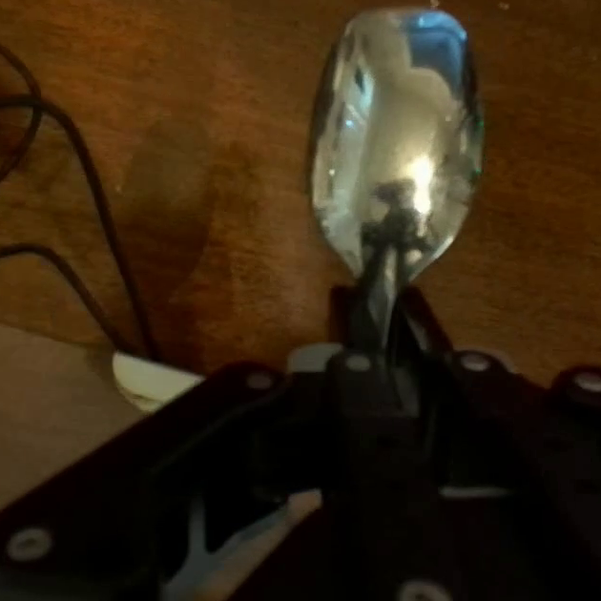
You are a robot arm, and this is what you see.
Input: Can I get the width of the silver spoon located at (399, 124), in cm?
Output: approx. 3.7 cm
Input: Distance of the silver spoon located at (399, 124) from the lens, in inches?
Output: approx. 6.0 in
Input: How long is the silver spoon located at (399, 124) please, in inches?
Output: approx. 2.6 in
